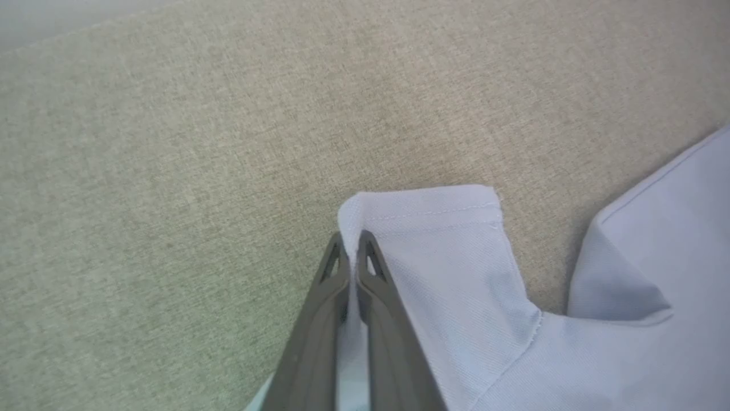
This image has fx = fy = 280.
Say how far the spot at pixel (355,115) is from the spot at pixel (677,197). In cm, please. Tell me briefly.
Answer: Looks like 21.5 centimeters.
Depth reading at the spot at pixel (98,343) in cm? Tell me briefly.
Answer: Somewhere near 10.9 centimeters.
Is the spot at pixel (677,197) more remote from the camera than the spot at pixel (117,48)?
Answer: Yes.
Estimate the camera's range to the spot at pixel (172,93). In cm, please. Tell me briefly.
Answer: About 13.4 centimeters from the camera.
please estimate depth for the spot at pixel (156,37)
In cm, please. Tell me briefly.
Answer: 14.0 centimeters, roughly.
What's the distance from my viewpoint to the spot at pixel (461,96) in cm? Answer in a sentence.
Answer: The depth is 16.0 centimeters.
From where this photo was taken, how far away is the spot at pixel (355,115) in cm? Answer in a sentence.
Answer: The camera is 14.7 centimeters from the spot at pixel (355,115).
